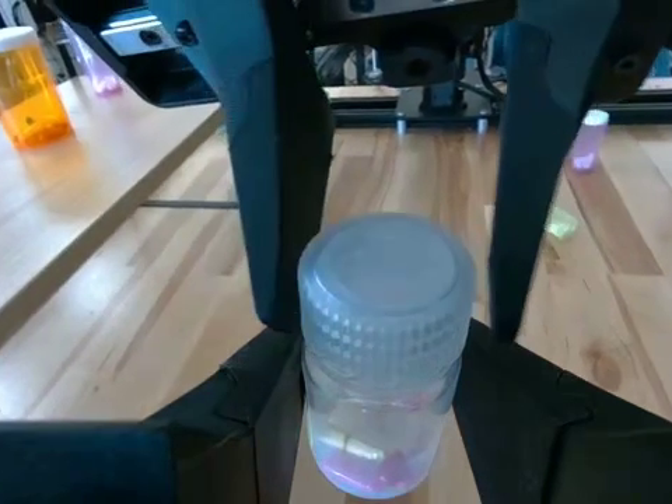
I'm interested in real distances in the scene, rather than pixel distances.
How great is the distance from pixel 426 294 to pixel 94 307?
0.390 meters

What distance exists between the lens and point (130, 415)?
301 mm

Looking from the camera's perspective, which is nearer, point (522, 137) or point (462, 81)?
point (522, 137)

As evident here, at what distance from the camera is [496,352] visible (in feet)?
0.268

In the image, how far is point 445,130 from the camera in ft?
2.016

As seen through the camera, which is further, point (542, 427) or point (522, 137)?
point (522, 137)

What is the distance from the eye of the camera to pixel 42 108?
0.302 metres

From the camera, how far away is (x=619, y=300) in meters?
0.337

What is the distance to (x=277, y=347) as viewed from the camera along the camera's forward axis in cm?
8.4

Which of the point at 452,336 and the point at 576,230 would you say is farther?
the point at 576,230

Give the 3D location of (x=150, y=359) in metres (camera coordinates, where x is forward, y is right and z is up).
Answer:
(0.339, -0.139, -0.080)

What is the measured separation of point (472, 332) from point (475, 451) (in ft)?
0.075

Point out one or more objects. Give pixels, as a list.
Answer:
- clear bottle [384, 352]

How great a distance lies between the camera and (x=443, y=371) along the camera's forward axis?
8.6 centimetres

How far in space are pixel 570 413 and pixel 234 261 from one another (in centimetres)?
38.7

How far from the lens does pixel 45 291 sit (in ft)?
0.627

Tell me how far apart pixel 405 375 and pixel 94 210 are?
0.201 metres

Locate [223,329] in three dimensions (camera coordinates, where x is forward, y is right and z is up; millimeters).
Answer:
(356, -88, -61)
